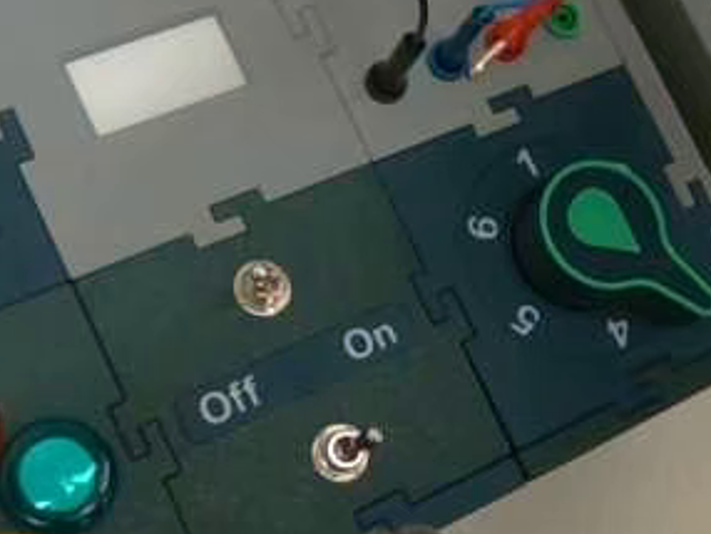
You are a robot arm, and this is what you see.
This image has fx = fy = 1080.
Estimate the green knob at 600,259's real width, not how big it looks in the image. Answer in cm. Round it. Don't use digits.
Four centimetres.
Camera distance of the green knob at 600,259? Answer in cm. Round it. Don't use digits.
Thirty-two centimetres.
